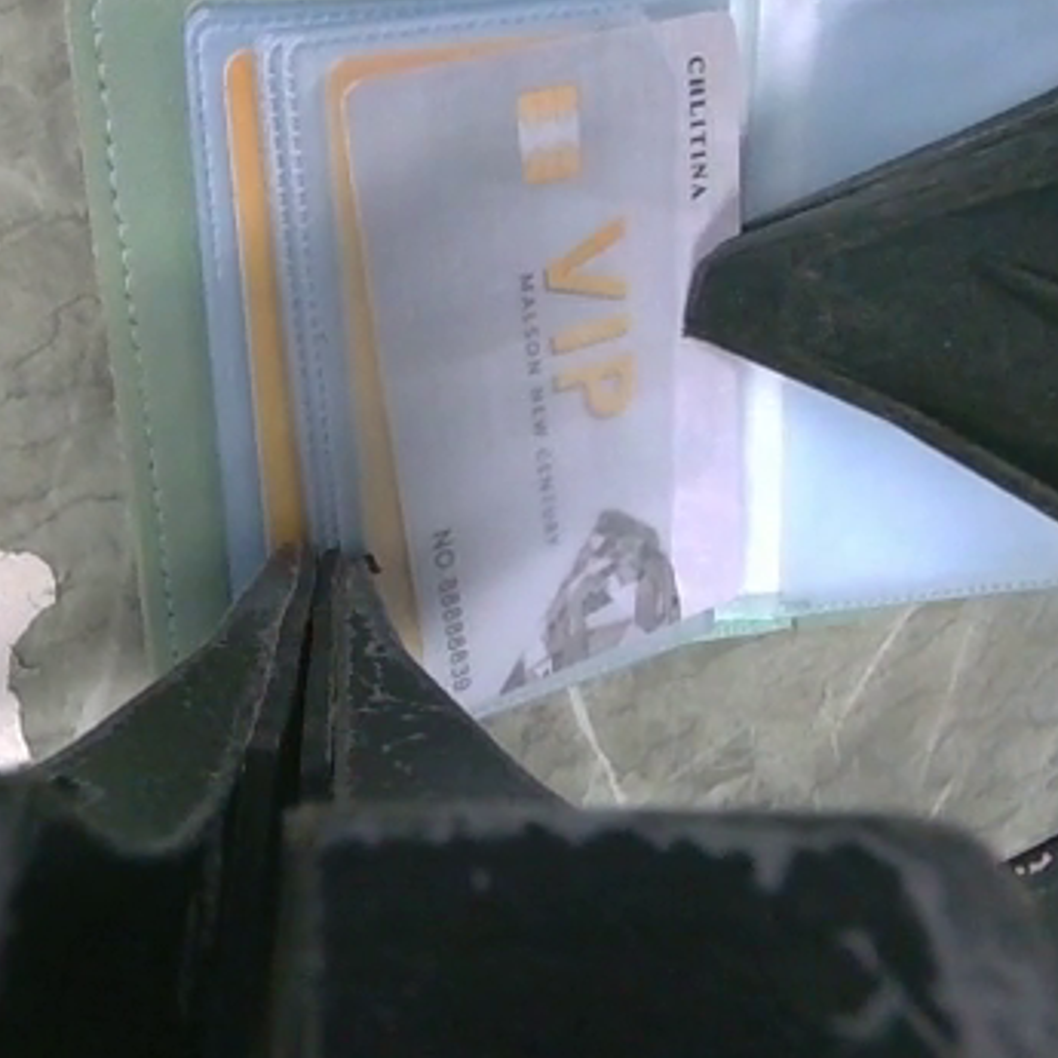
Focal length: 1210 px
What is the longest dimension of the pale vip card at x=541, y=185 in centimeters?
Around 8 cm
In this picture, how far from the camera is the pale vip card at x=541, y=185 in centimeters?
Around 15 cm
